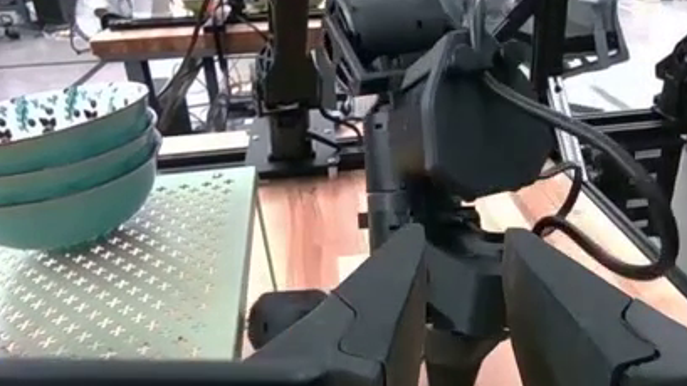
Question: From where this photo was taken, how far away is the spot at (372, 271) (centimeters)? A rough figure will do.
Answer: The camera is 8 cm from the spot at (372, 271).

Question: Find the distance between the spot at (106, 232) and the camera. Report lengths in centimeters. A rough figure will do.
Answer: Maybe 36 cm.

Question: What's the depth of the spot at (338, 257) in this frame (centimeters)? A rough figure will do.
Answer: The camera is 61 cm from the spot at (338, 257).

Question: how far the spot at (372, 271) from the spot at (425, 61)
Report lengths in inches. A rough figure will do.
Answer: ~8 in

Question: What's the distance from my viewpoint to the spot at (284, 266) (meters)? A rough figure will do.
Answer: About 0.60 m.

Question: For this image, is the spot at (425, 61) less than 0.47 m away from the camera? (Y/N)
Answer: Y

